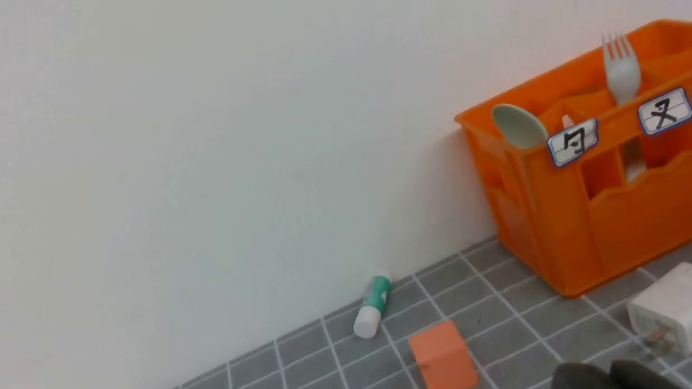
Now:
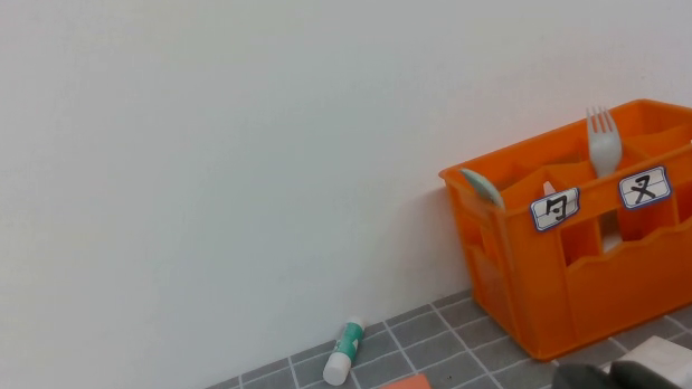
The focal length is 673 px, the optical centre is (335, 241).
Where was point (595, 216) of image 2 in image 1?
[615, 146]
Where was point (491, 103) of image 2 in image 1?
[502, 39]
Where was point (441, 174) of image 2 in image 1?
[456, 119]
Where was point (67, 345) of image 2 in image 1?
[104, 320]
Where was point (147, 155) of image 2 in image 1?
[159, 127]
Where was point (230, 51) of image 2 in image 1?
[231, 13]
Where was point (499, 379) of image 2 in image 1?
[528, 319]
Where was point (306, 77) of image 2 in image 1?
[310, 32]
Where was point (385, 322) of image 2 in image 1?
[413, 274]
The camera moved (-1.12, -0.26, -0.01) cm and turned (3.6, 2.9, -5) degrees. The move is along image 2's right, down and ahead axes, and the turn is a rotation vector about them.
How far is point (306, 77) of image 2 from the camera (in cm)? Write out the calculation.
Match in image 1: (310, 32)
Lens distortion: small
Corrected for the turn = (310, 32) rotated by (-3.6, -2.9, 5) degrees = (293, 74)
Parallax in x = 293 - 306 = -13 px
Pixels from centre = 293 - 335 = -42 px
Depth = (focal length * move right - pixels from centre * move ahead) / parallax = (673 * (-1.12) - (-42) * (-0.01)) / (-13) = (-753.76 - 0.42) / (-13) = -754.18 / (-13) = 58.0 cm
